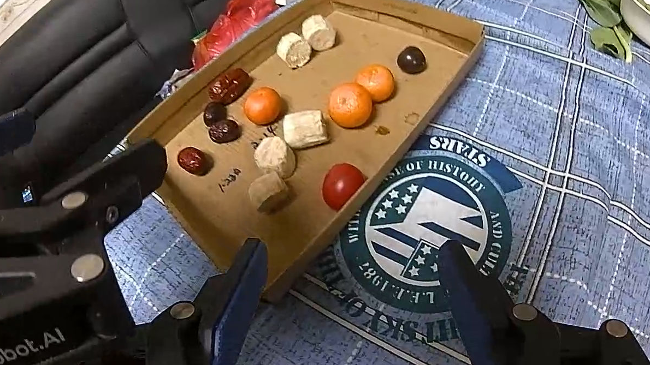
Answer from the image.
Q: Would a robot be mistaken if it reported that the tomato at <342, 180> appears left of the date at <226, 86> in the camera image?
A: yes
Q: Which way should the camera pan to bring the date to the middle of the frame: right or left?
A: left
